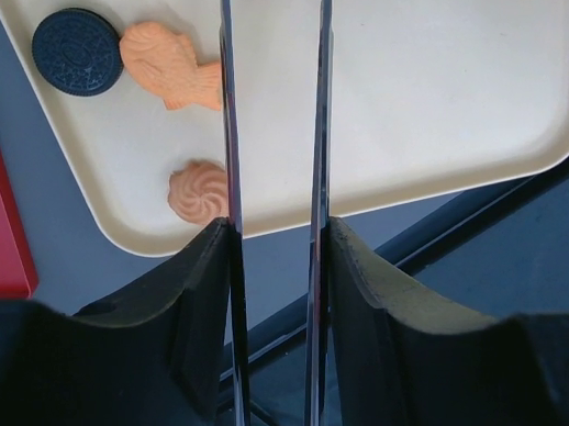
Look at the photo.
<question>After mirroring the image left-to-right, is the fish-shaped orange cookie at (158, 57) on the right or left side?</question>
<answer>right</answer>
<question>Of two statements, 'the fish-shaped orange cookie is left of the centre' and 'the fish-shaped orange cookie is right of the centre', which is true, the first or the second?</question>
<answer>the first</answer>
